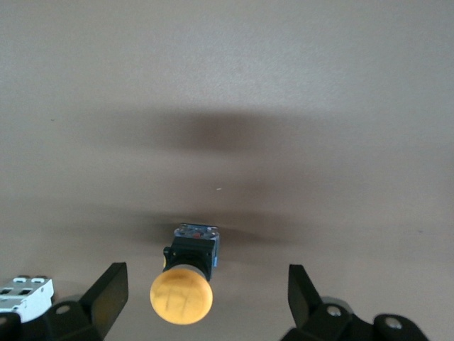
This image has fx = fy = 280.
Input: What's the left-right and up-down distance between where the gripper is pointing and the yellow button at <180, 293>?
Output: left by 0.7 in, down by 0.6 in
Input: Estimate the camera's range to the yellow button at <180, 293>.
Output: 6.5 in
